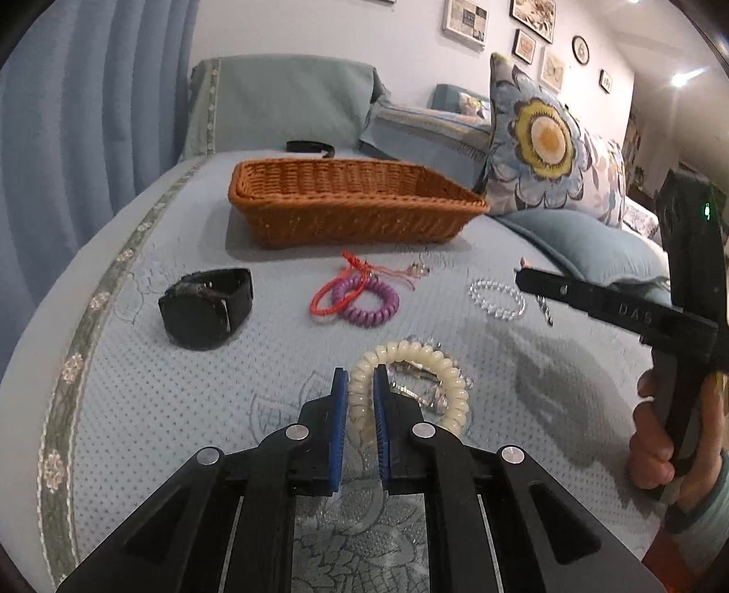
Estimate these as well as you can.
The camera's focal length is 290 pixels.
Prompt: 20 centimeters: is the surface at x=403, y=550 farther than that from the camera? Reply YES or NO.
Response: NO

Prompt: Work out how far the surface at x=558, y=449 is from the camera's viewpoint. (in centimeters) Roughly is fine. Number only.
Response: 14

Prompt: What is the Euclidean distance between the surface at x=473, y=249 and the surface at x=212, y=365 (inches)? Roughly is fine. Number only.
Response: 13

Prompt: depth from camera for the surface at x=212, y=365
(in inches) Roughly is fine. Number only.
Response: 6

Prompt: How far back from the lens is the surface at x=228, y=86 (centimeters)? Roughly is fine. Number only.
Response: 84

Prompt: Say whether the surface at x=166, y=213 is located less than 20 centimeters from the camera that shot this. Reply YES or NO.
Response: NO

